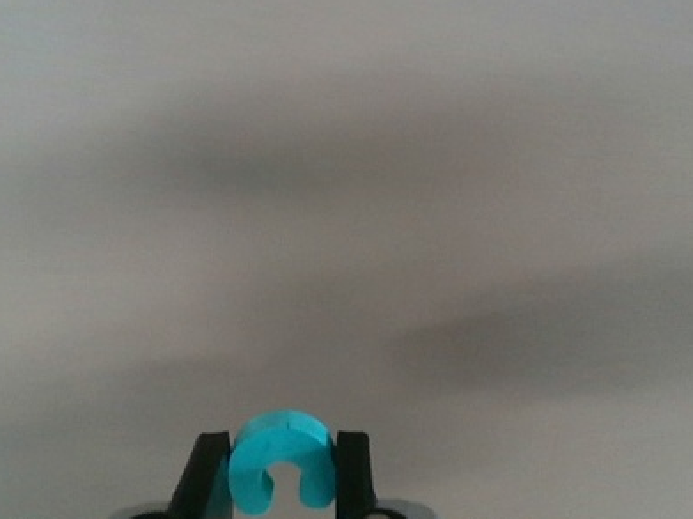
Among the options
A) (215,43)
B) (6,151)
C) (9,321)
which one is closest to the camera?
(215,43)

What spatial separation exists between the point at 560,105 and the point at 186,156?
0.100 metres

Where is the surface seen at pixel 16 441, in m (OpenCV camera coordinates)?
(-0.115, 0.064, 0.240)

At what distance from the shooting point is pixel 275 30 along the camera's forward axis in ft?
0.567

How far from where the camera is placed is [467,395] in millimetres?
206

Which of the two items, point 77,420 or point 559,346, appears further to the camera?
point 77,420

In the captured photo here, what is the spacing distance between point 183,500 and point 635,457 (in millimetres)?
138

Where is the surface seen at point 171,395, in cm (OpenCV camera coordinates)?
(-5.6, 4.4, 22.2)

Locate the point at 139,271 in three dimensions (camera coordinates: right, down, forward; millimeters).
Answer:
(-63, 4, 206)

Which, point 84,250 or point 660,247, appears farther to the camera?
point 84,250

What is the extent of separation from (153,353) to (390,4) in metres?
0.128

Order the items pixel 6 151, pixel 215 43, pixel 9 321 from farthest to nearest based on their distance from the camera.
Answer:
pixel 9 321 > pixel 6 151 > pixel 215 43

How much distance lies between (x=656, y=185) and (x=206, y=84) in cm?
12.0

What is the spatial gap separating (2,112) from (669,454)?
0.710 feet

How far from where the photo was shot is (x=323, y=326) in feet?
0.670

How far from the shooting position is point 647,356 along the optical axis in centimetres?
19.3

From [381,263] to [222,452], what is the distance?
2.72 inches

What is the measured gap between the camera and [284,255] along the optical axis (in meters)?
0.197

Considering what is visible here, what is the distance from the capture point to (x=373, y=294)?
198 mm

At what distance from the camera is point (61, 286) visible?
0.696 ft

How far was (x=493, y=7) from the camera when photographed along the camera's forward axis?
0.164m

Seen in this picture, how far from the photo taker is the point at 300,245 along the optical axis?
195mm

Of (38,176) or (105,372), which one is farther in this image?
(105,372)
